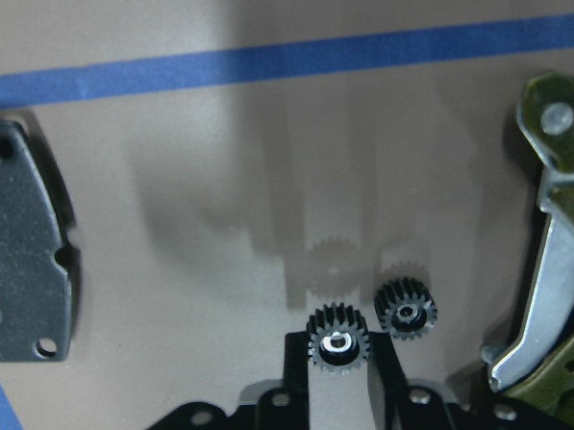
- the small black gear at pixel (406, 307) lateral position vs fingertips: Right: 0.026 meters.
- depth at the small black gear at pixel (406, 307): 0.166 meters.
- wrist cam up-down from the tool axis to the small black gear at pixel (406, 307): Up: 0.017 meters.
